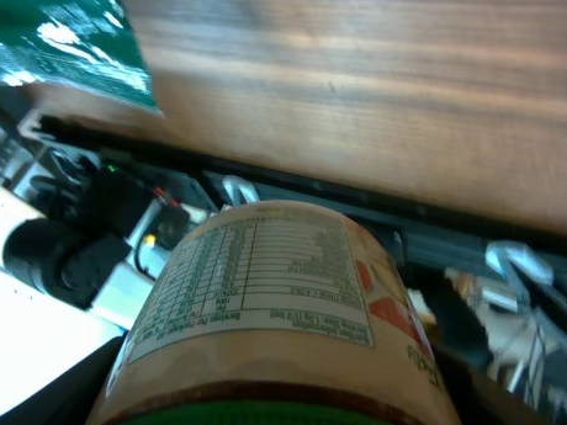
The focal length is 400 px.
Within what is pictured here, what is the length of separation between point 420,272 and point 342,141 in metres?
0.143

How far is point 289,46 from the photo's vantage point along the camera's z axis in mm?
203

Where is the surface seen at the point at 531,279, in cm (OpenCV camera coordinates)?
(16.3, 4.4, 26.3)

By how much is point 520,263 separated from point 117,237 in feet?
1.036

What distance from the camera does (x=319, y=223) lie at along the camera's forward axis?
92mm

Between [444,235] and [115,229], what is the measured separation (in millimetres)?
275

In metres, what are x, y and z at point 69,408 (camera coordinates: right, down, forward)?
(-0.035, 0.032, 0.064)

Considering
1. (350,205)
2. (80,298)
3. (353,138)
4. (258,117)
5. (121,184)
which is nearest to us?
(353,138)

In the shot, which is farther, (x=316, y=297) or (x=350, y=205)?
(x=350, y=205)

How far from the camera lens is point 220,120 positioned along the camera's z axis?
0.292 m

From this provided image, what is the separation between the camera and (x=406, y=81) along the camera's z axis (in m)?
0.192

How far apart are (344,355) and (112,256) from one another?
1.080 ft

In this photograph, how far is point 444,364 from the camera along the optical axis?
78 mm

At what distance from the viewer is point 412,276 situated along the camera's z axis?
0.335 meters

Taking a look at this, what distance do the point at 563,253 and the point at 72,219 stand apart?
37.9 centimetres

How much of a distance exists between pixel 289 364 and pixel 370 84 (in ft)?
0.568

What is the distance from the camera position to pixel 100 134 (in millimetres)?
404

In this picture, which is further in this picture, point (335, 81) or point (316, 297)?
point (335, 81)

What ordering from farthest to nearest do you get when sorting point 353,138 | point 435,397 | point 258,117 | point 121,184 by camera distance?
point 121,184 > point 258,117 > point 353,138 > point 435,397

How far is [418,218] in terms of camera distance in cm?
27.8

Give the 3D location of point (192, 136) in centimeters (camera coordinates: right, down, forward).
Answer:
(-7.6, -6.4, 33.3)

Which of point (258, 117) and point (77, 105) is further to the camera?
point (77, 105)

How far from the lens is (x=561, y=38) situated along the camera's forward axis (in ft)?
0.480
